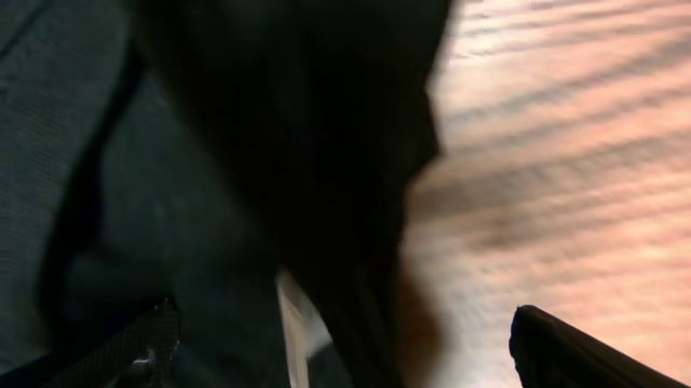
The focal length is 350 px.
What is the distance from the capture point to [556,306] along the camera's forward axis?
11.7 centimetres

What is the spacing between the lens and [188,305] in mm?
131

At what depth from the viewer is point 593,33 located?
0.322 feet

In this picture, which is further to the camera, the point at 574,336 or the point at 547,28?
the point at 547,28

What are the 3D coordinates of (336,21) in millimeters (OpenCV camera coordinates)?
(-3, -51, 102)

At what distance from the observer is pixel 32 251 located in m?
0.129

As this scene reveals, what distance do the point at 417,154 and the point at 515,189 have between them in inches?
1.30

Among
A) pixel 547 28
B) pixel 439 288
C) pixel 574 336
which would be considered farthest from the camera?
pixel 439 288

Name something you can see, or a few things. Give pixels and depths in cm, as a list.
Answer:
- black fabric [213,165]: 11.7 cm
- small white label [297,322]: 13.0 cm

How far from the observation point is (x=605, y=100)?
102 mm

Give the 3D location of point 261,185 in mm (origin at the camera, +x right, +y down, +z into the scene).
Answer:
(-28, -3, 118)

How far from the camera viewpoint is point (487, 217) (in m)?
0.114

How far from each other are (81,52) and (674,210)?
193 mm

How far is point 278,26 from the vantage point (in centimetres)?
10.5

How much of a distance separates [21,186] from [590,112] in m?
0.192

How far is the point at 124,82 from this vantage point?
0.373ft

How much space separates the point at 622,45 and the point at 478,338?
0.101 m

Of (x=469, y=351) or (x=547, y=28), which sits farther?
(x=469, y=351)
